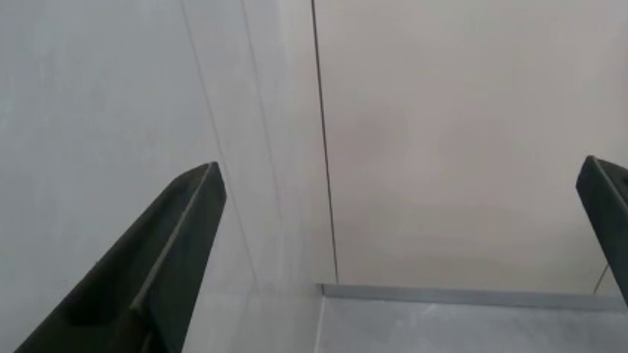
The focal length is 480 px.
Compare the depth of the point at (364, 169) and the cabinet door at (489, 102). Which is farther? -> The point at (364, 169)
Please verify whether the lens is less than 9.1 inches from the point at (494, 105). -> Nope
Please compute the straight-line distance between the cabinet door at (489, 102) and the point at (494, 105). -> 0.3 inches
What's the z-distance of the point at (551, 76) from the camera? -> 19.0 inches
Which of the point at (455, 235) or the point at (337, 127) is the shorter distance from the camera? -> The point at (337, 127)
